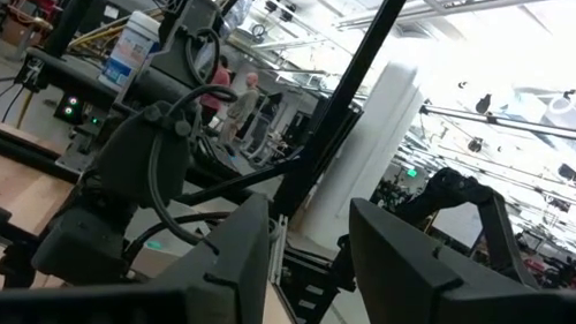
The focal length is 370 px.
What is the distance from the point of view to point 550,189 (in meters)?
4.01

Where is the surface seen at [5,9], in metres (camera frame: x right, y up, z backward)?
(-2.344, 1.259, -2.957)

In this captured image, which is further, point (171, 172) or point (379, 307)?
point (171, 172)

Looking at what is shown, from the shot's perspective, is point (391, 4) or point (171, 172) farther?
point (391, 4)

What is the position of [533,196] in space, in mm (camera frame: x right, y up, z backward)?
(2689, -375, -4131)

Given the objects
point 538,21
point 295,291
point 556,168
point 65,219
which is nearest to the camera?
point 65,219

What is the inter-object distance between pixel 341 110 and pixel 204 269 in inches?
27.64

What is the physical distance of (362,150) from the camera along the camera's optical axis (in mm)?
3299

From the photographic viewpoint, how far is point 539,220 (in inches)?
166.36

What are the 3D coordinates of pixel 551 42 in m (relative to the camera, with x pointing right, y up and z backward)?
(2.076, 0.948, -2.929)

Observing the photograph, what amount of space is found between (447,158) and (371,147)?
1549mm

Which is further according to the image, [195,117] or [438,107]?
[438,107]

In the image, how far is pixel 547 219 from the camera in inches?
164.33

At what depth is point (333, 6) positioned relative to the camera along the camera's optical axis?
4.06m

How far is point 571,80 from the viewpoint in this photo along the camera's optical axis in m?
3.19

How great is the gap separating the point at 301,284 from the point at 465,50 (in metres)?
3.33

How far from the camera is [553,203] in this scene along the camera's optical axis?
4.08 m

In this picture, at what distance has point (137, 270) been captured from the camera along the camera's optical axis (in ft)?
1.41

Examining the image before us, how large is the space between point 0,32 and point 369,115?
3227 mm

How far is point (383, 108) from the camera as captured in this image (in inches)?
127.28

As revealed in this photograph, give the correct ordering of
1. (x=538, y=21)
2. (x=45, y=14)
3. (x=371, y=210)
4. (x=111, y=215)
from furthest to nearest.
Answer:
(x=45, y=14)
(x=538, y=21)
(x=111, y=215)
(x=371, y=210)

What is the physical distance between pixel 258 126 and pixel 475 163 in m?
2.47

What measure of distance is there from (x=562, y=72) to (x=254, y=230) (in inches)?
155.80
